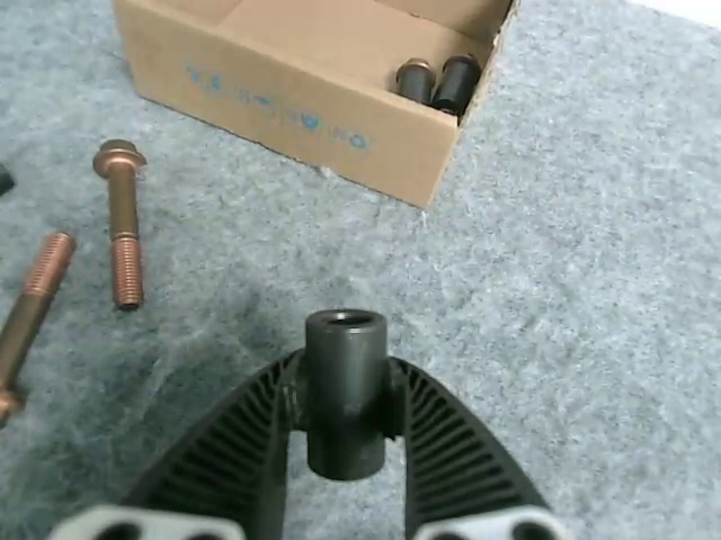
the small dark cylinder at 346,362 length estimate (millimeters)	38
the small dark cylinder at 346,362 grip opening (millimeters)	17
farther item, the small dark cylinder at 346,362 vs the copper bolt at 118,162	copper bolt
